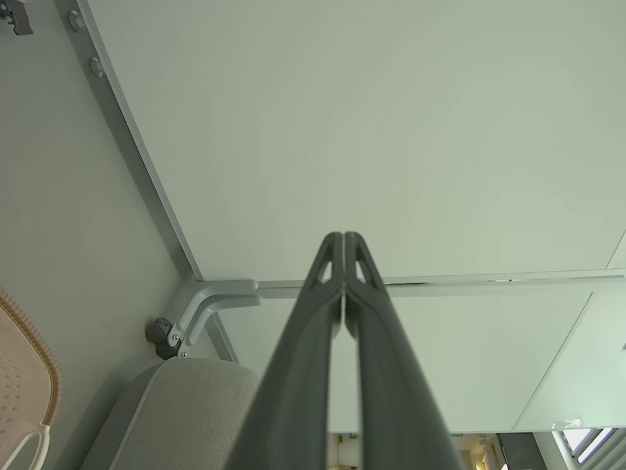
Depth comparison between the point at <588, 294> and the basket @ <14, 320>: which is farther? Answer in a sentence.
I think the point at <588, 294>.

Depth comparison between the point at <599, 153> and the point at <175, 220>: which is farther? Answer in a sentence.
I think the point at <175, 220>.

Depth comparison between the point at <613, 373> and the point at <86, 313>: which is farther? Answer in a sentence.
I think the point at <613, 373>.

